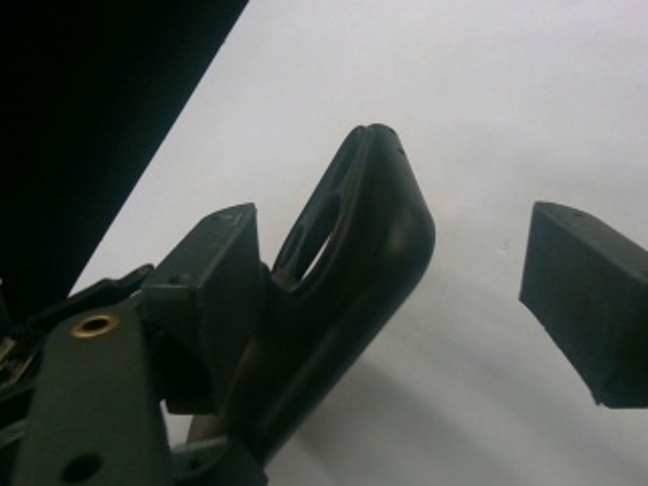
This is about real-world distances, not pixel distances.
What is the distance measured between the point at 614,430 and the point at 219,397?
140 mm

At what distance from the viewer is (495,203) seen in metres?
0.209

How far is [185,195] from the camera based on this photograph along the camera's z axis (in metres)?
0.411

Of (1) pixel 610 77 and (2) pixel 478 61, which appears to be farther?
(2) pixel 478 61

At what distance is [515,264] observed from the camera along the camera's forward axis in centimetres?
19.0

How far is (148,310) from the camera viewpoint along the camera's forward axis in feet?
0.254

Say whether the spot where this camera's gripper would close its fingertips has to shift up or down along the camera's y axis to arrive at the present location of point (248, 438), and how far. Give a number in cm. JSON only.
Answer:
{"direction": "down", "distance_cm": 4.7}

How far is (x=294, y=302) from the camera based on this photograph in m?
0.118

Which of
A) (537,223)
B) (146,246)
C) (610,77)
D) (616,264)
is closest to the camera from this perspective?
(616,264)

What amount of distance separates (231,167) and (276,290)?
11.06 inches

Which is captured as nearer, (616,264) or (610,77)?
(616,264)

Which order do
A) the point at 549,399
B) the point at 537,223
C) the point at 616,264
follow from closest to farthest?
the point at 616,264 < the point at 537,223 < the point at 549,399

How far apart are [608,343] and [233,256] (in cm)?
7.2

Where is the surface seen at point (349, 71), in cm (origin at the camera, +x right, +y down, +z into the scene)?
(1.9, -12.8, 32.8)

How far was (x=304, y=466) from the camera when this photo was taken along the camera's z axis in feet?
0.723

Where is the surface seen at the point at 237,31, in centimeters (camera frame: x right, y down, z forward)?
(-9.2, -22.8, 48.2)

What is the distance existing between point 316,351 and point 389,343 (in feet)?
0.375

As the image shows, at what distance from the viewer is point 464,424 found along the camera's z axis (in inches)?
7.01

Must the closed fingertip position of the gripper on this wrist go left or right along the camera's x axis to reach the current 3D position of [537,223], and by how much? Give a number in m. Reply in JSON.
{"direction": "right", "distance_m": 0.032}

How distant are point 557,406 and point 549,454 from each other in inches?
0.69

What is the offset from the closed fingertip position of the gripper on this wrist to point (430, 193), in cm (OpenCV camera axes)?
(4.0, -3.3, 12.5)

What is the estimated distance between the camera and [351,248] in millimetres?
107

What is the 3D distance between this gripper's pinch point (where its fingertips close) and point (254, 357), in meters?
0.047

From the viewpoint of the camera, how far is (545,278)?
96 millimetres

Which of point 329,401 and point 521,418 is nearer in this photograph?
point 521,418

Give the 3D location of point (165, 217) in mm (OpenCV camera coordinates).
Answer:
(-145, -23, 419)

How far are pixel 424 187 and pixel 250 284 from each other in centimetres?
16.0
